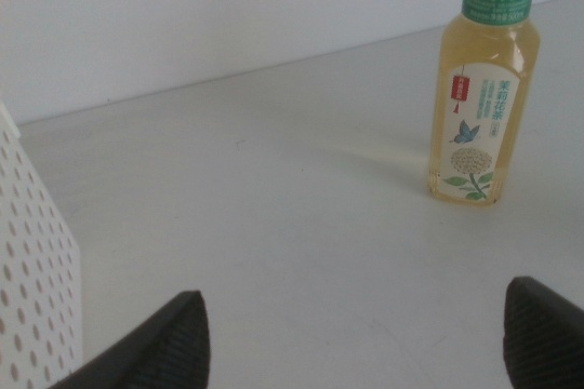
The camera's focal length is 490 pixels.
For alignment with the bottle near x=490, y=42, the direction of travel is right.
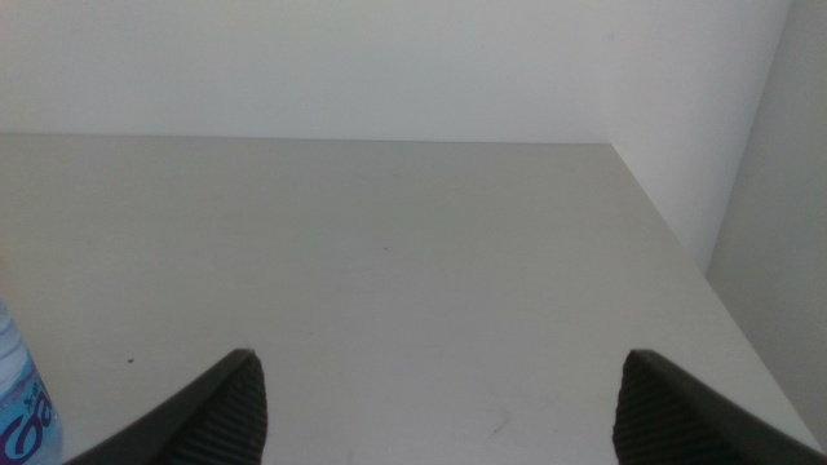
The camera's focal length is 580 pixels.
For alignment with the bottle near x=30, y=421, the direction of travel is left.
